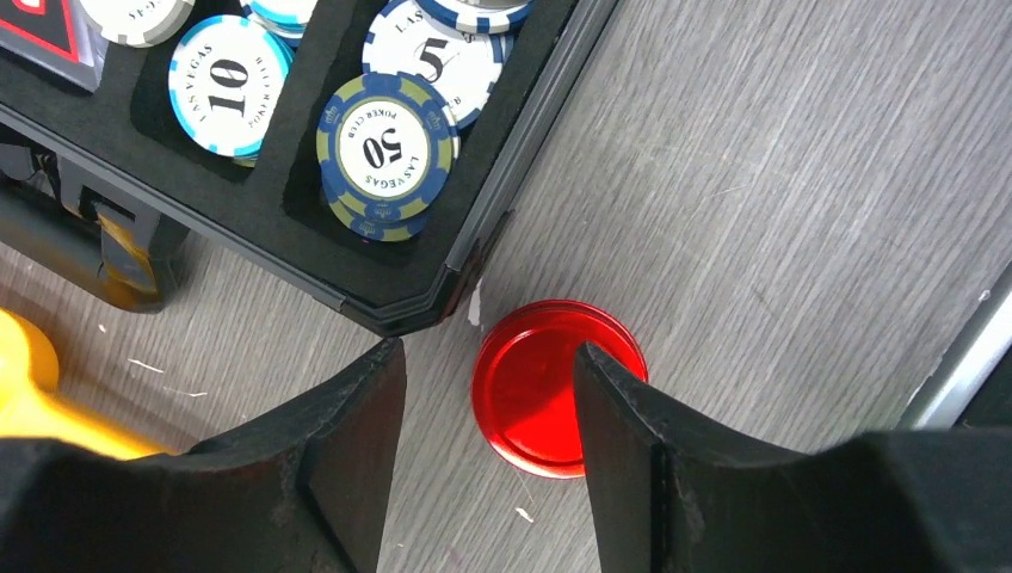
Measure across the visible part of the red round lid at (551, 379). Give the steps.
Actual size ≈ 6.3 cm
Opposite edges: (502, 455), (599, 309)
Size in the image = √((599 − 502)² + (455 − 309)²) = 175 px
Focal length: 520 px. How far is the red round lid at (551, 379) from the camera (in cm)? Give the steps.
Distance = focal length × actual size ÷ size in the image = 520 × 6.3 ÷ 175 = 18.7 cm
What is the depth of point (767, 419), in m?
0.18
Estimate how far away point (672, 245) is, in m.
0.18
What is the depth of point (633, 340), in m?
0.18
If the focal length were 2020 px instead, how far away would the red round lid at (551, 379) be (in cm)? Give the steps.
Distance = focal length × actual size ÷ size in the image = 2020 × 6.3 ÷ 175 = 72.7 cm
